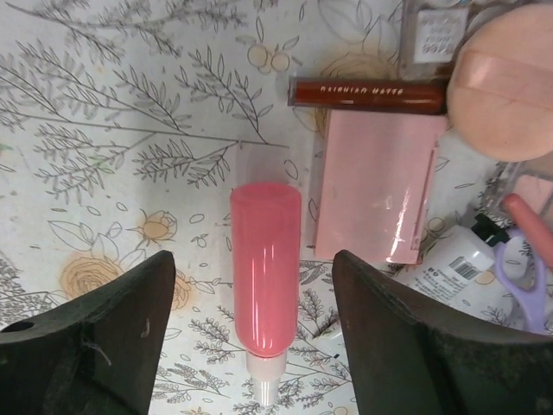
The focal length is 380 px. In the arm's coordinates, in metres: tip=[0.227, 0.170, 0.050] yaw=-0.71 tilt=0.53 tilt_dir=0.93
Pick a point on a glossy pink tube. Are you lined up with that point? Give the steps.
Glossy pink tube: pixel (265, 202)
Where the gripper would land: (255, 239)
Offset right in the image ≈ 0.006 m
Offset up in the image ≈ 0.017 m
Image right, in the arm's axes = (cos(yaw), sin(yaw)) = (cos(-0.71), sin(-0.71)) = (0.758, -0.652)
Image up, in the arm's axes = (-sin(yaw), cos(yaw)) = (0.652, 0.758)
Move = offset right × image right + offset up × image up = 0.006 × (0.758, -0.652) + 0.017 × (0.652, 0.758) = (0.016, 0.009) m
New position = tip + move = (0.227, 0.170) + (0.016, 0.009) = (0.243, 0.179) m
Distance to move = √(0.016² + 0.009²) = 0.018 m
Lined up (within 0.02 m)? 0.018 < 0.02, so yes
